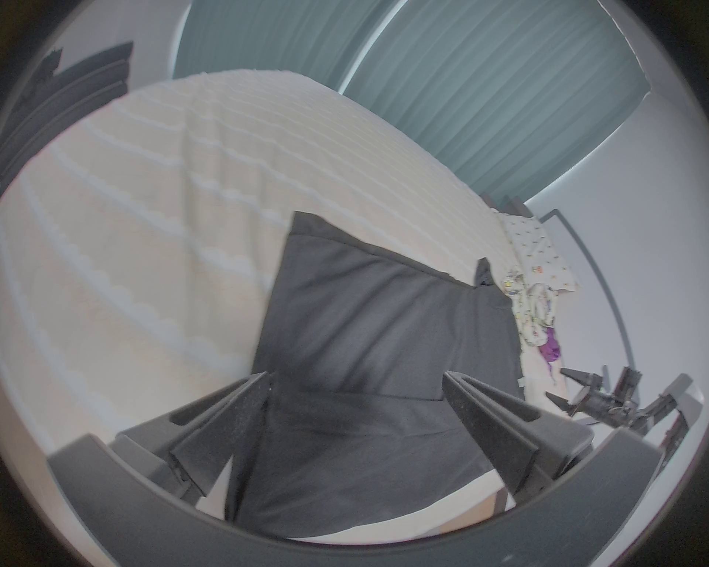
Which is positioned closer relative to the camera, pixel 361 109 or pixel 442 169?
pixel 361 109

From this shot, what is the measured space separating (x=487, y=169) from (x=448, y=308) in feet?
5.391

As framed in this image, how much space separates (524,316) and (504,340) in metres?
0.194

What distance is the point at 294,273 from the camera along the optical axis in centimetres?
17.4

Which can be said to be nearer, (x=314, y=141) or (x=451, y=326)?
(x=451, y=326)

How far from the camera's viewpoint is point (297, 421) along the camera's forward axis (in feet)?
0.387

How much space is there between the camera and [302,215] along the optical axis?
0.663 ft

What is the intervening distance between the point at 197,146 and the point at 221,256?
193 mm

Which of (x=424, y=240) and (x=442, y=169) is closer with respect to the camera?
(x=424, y=240)

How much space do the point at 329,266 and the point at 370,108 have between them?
4.766 feet

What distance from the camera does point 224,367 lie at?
0.116m

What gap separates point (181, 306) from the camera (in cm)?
11.5

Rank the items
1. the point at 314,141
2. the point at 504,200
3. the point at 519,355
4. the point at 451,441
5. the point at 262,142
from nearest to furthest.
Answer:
the point at 451,441
the point at 262,142
the point at 314,141
the point at 519,355
the point at 504,200

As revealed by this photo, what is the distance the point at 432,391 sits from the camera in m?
0.194

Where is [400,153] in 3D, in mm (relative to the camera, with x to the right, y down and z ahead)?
(166, -468, 599)

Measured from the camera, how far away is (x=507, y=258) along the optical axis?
2.490 feet

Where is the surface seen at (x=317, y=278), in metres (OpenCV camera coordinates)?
(-0.035, -0.005, 0.184)

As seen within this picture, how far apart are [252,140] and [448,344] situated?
1.411 feet

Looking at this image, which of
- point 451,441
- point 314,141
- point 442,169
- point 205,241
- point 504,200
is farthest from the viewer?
point 504,200

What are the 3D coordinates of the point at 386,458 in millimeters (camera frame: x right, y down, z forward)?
(29, 154, 131)

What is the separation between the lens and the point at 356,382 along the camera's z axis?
0.513 ft

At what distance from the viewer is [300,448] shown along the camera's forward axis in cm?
10.9

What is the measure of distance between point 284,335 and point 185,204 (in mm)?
166
